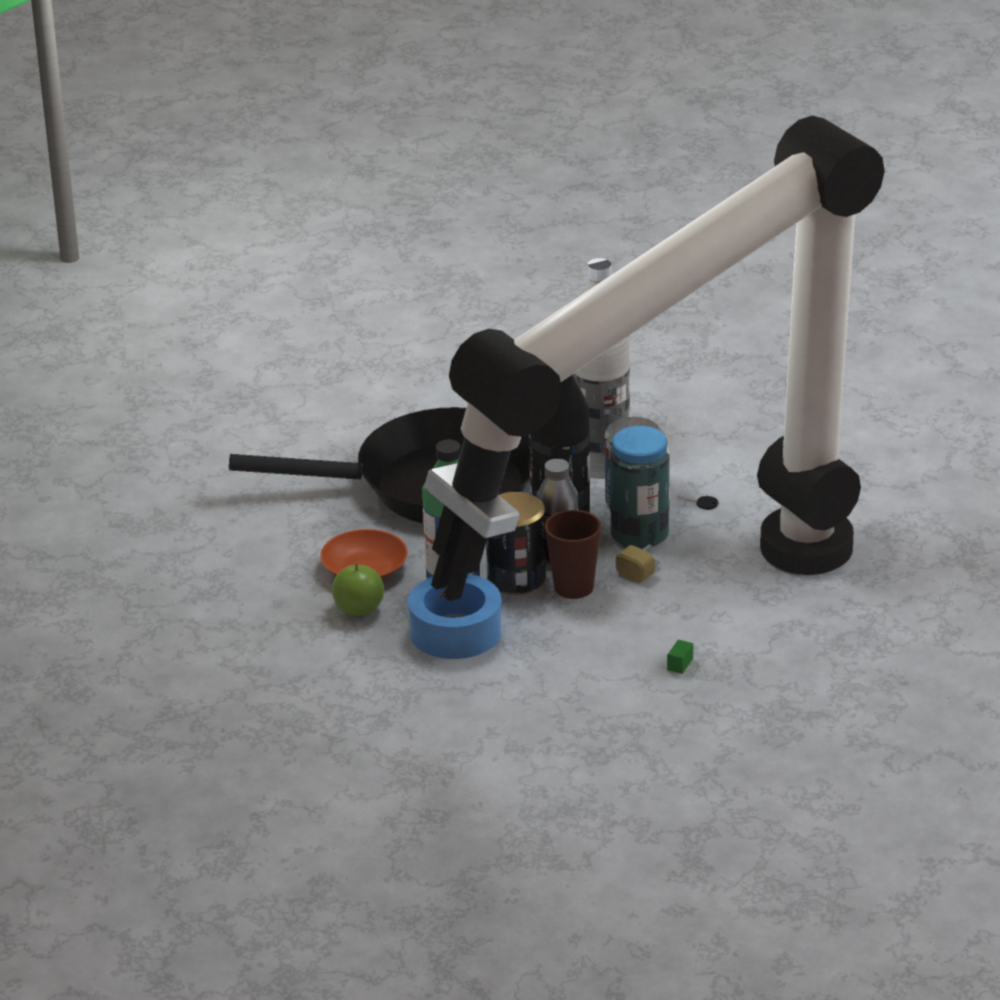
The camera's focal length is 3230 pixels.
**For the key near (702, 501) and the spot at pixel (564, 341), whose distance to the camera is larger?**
the key near (702, 501)

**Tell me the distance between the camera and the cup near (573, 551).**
13.0 feet

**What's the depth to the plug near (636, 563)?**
13.2 feet

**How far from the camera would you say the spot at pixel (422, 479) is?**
13.9 feet

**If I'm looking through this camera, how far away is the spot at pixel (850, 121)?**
16.6 feet

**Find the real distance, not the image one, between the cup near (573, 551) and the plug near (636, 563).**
0.3 feet

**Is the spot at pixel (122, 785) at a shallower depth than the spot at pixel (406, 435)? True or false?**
true

